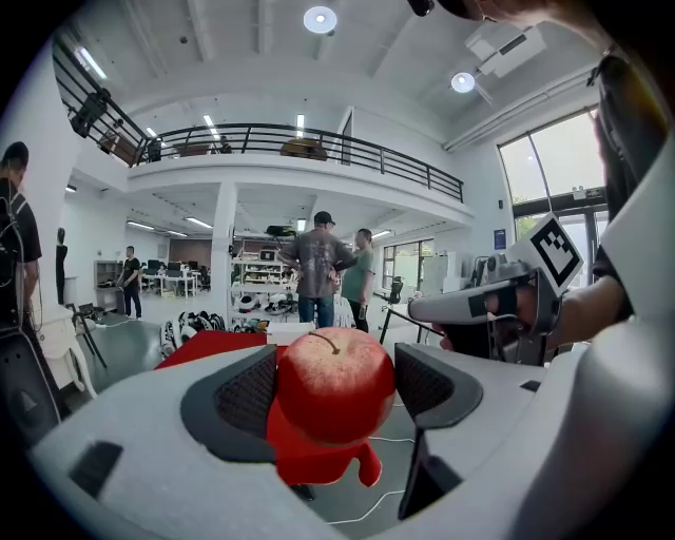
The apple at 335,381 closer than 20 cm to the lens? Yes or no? yes
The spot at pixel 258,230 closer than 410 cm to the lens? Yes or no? no
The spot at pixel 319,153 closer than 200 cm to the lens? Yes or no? no
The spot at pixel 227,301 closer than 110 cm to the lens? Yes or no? no
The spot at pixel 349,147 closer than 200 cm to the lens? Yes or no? no
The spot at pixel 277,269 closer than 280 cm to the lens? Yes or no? no
